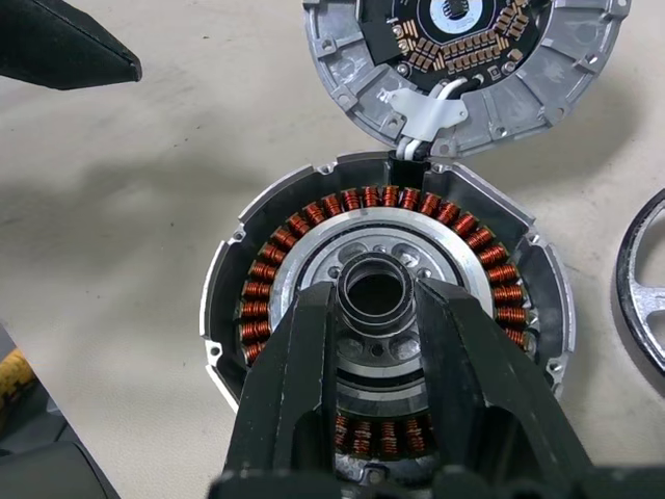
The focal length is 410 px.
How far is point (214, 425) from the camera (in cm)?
12.6
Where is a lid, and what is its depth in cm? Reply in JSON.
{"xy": [396, 61], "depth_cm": 12.7}
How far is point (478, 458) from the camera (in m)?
0.065
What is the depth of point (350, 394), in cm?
9.9
